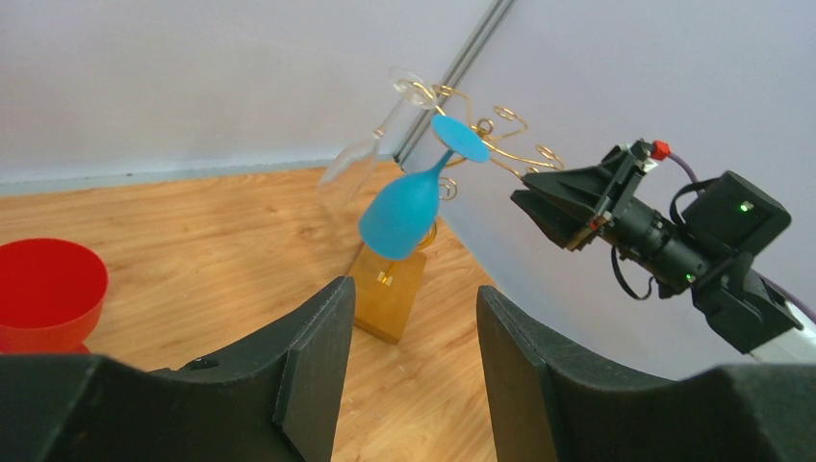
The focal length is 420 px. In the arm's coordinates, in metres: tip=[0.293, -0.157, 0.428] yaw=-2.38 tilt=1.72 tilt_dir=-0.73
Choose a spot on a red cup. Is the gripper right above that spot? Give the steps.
Red cup: at (52, 271)
Spot straight below the gripper: below the image
Error right in the image ≈ -0.207 m
Error up in the image ≈ 0.138 m
Image right, in the arm's axes = (cos(yaw), sin(yaw)) = (cos(-2.38), sin(-2.38)) = (-0.724, -0.690)
Image up, in the arm's axes = (-sin(yaw), cos(yaw)) = (0.690, -0.724)
Move = error right × image right + error up × image up = -0.207 × (-0.724, -0.690) + 0.138 × (0.690, -0.724) = (0.245, 0.043) m
New position = tip + move = (0.293, -0.157) + (0.245, 0.043) = (0.538, -0.114) m
Distance to move = √(0.245² + 0.043²) = 0.249 m
Lined up (within 0.02 m)? 0.249 ≥ 0.02, so no
